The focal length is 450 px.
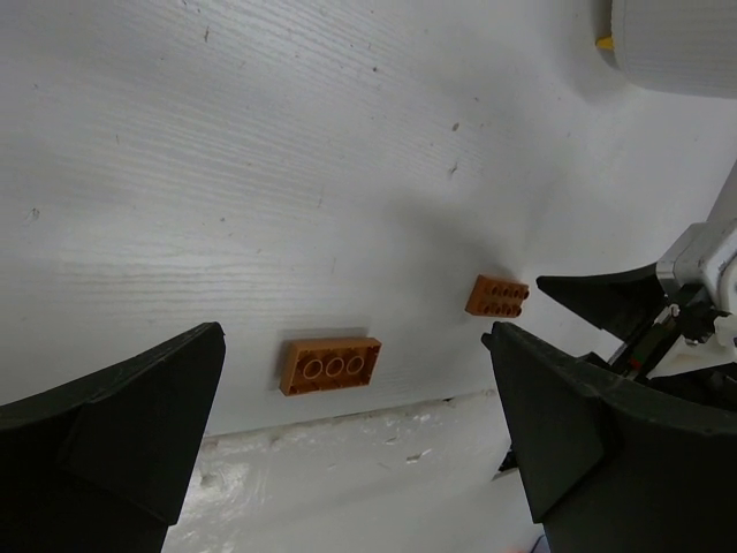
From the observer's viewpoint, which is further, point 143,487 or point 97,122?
point 97,122

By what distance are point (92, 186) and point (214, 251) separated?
0.057 m

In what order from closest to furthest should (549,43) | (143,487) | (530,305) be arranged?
(143,487), (549,43), (530,305)

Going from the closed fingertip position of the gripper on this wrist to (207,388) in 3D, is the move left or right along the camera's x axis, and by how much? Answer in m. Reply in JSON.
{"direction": "left", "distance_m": 0.045}

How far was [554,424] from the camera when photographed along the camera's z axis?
0.099 meters

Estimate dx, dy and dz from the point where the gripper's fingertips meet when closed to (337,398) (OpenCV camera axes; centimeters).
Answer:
(-1.7, 6.2, 15.9)

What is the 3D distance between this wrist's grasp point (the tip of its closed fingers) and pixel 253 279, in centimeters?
10.2

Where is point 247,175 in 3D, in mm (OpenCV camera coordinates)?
(-58, -50, 209)

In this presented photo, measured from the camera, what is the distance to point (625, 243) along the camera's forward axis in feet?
1.644

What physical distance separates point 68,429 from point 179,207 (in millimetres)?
137

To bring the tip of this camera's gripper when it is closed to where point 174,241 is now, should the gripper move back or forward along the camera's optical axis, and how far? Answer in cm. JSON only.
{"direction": "forward", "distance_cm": 5.1}

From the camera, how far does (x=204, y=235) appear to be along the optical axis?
0.208 meters

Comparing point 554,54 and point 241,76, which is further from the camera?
point 554,54

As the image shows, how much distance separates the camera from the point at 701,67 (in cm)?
28.6

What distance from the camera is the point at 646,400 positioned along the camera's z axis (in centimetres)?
8.1

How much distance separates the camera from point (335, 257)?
260mm

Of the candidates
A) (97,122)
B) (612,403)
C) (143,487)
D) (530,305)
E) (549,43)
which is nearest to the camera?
(612,403)

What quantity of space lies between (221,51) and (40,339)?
0.139 m

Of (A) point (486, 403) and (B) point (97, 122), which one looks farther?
(A) point (486, 403)

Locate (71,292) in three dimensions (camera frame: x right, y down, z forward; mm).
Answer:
(-123, 4, 183)

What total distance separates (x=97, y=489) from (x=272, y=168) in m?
0.161

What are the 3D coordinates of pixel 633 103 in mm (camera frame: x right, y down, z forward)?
(232, -159, 395)

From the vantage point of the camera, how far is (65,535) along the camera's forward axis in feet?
0.252

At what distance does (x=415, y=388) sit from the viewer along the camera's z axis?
361 millimetres

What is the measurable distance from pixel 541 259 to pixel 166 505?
1.193 ft

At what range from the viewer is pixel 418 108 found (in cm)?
25.4

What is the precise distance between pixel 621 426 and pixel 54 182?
193mm
